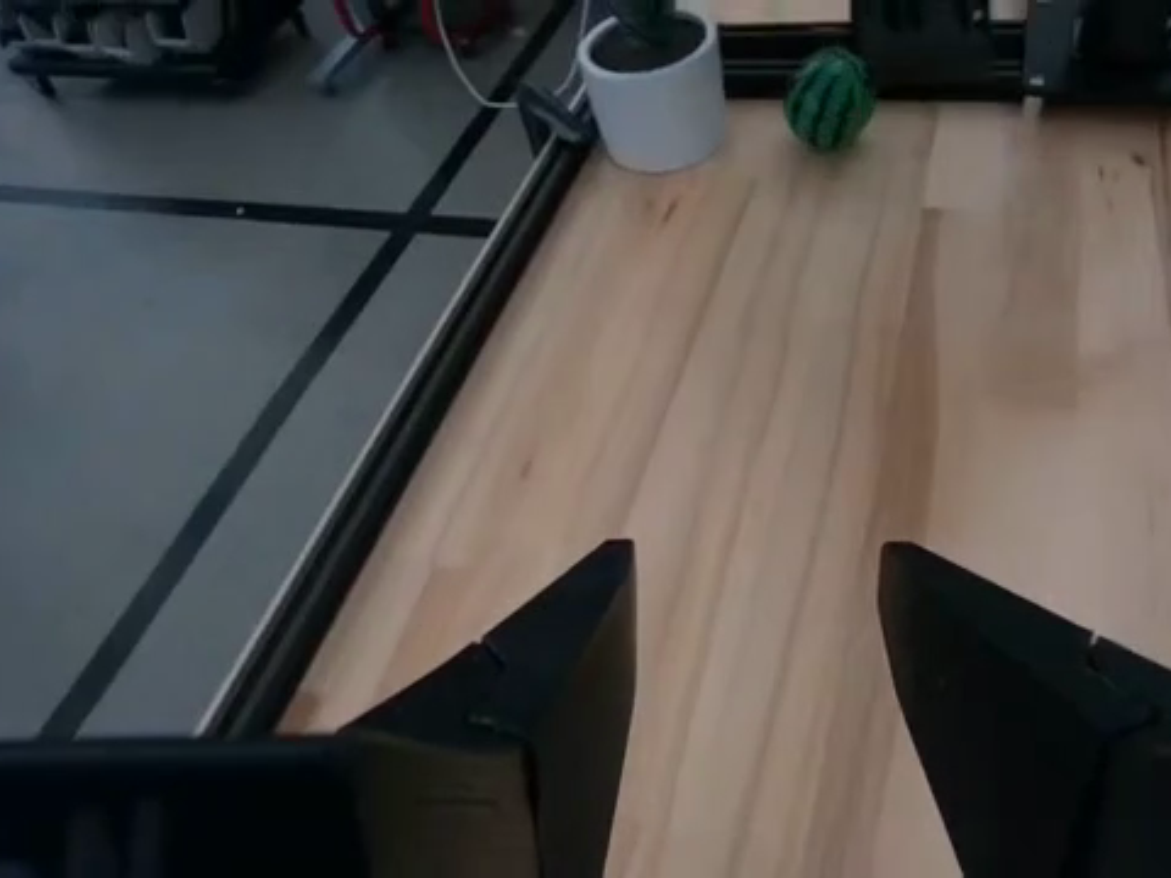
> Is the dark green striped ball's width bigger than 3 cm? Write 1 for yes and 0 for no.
1
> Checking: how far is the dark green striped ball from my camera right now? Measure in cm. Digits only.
51.3
